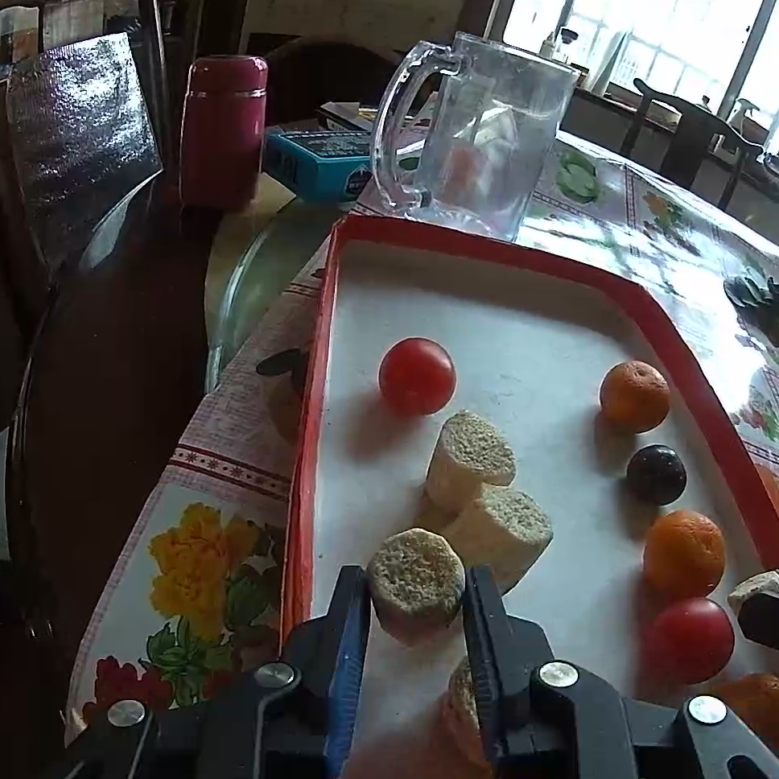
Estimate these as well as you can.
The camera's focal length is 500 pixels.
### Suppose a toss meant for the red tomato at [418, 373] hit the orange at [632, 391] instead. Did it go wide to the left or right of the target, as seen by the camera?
right

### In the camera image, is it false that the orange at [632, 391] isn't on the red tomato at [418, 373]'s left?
no

